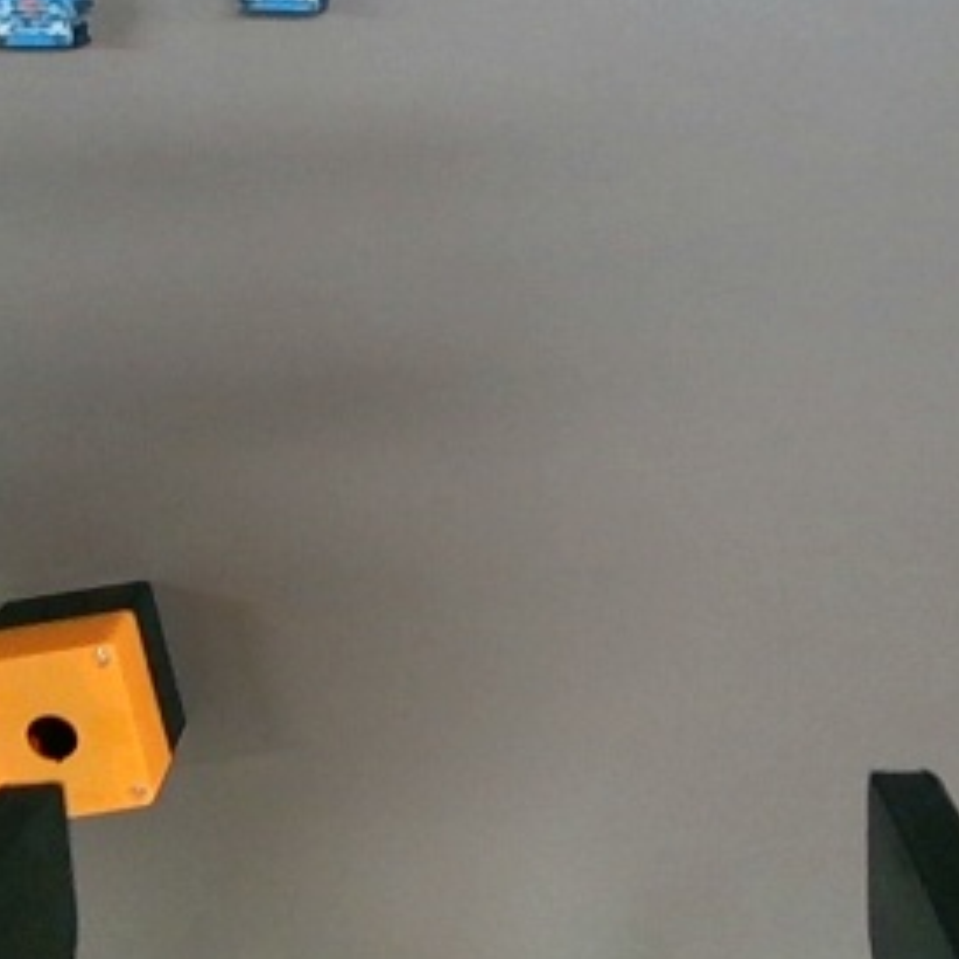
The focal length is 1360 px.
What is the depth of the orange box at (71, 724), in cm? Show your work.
Real size ≈ 9.7 cm
Edges: (41, 600), (94, 814)
Size in the image = sqrt((94 - 41)^2 + (814 - 600)^2) = 220 px
Depth = focal length * real size / size in the image = 1360 * 9.7 / 220 = 60.0 cm
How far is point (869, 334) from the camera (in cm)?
60.8
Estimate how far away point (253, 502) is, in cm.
61.7
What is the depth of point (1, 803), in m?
0.151
